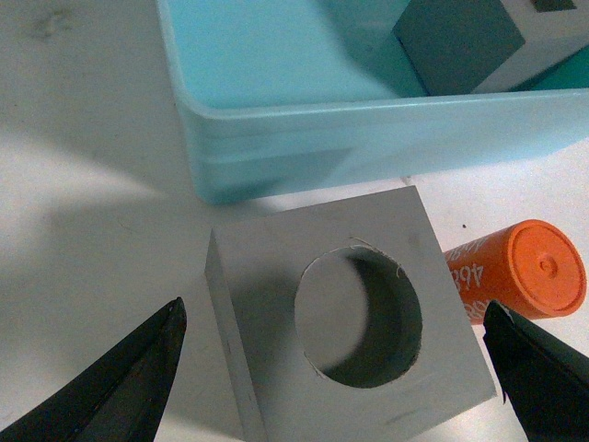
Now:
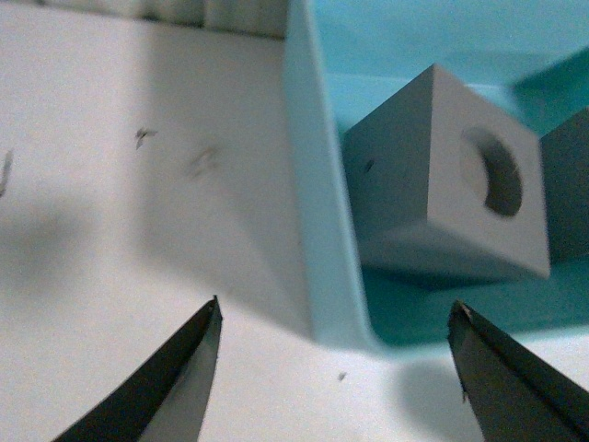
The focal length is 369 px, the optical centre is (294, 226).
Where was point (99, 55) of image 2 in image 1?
out of view
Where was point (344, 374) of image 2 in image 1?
hidden
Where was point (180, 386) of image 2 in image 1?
on the gripper
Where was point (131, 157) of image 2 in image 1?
out of view
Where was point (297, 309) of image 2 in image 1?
[175, 168]
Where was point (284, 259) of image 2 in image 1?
[158, 120]
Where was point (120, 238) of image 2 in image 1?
out of view
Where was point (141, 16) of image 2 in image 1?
out of view
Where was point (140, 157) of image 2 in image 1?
out of view
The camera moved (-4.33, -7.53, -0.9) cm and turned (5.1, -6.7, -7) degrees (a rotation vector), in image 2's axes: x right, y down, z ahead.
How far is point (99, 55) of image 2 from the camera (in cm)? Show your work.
Same point in image 1: out of view, so can't triangulate
Depth ≈ 28.2 cm
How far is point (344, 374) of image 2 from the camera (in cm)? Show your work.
Same point in image 1: hidden, so can't triangulate
Depth ≈ 22.8 cm
